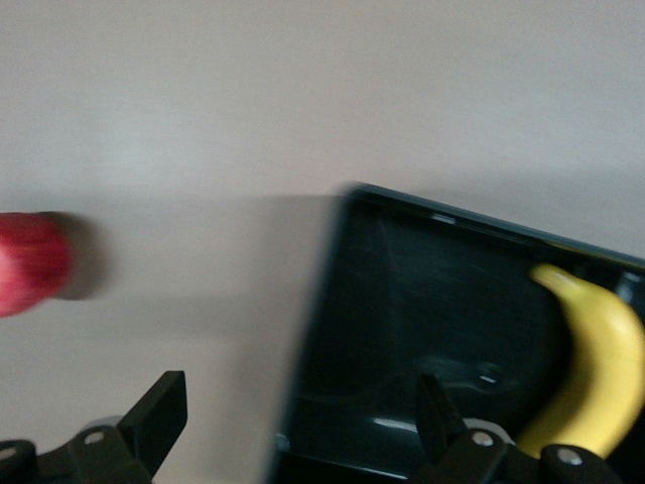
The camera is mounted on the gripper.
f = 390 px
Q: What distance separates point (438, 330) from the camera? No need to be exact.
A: 307 mm.
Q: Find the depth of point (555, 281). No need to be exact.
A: I'd say 282 mm.
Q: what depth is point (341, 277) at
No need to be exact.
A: About 300 mm from the camera.
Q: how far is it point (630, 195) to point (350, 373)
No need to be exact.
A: About 252 mm.
